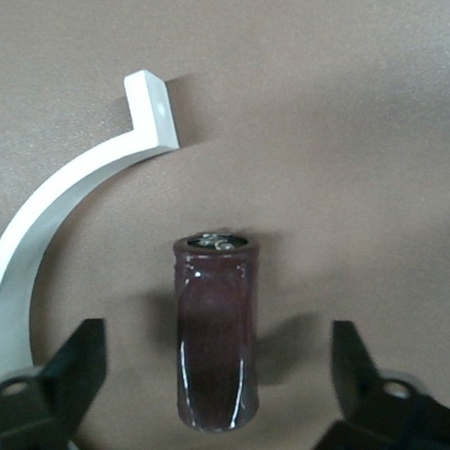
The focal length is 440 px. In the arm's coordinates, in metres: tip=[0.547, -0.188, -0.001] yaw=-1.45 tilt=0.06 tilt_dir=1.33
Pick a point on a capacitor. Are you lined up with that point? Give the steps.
Capacitor: at (216, 328)
Spot straight below the gripper: (218, 349)
Gap right in the image ≈ 0.002 m
Gap up in the image ≈ 0.016 m
Image right, in the arm's axes = (cos(yaw), sin(yaw)) = (cos(-1.45), sin(-1.45)) = (0.121, -0.993)
Image up, in the arm's axes = (-sin(yaw), cos(yaw)) = (0.993, 0.121)
Move = gap right * image right + gap up * image up = 0.002 * (0.121, -0.993) + 0.016 * (0.993, 0.121) = (0.016, 0.000) m
New position = tip + move = (0.547, -0.188) + (0.016, 0.000) = (0.563, -0.188) m
Distance to move = sqrt(0.016^2 + 0.000^2) = 0.016 m
Lined up (within 0.02 m)? 0.016 < 0.02, so yes
